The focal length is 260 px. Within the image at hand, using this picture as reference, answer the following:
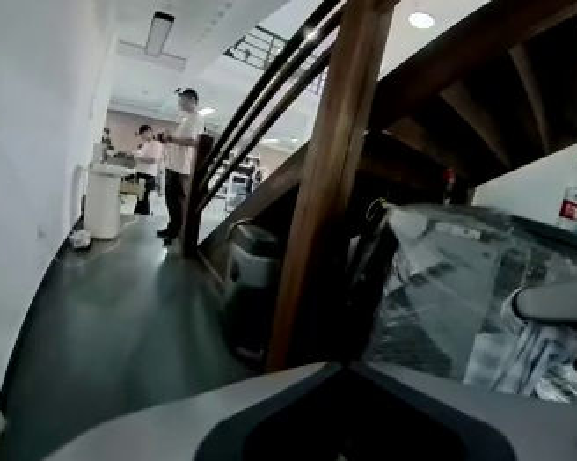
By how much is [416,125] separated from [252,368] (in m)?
1.478

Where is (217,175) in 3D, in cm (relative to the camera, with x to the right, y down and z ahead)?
(-62.7, -48.0, 232.3)

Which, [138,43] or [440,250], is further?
[138,43]

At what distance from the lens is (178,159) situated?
2.998 m

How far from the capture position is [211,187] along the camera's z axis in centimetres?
224.6

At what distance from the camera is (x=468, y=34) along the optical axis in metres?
0.626

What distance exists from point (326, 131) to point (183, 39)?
333.4 cm

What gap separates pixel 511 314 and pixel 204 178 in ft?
8.357

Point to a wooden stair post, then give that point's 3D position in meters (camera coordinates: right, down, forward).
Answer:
(331, 139), at (0.148, -0.328, 0.923)

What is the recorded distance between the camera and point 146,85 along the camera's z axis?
4467mm

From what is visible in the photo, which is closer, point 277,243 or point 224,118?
point 277,243

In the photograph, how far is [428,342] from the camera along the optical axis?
574 millimetres

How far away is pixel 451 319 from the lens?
53.1 centimetres

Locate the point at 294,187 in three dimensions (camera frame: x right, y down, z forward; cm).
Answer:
(2.9, -22.3, 137.0)

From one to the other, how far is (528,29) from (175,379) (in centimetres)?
193.3

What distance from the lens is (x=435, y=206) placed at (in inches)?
25.23

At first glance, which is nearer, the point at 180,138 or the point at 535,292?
the point at 535,292

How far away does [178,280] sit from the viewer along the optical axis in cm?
222.4
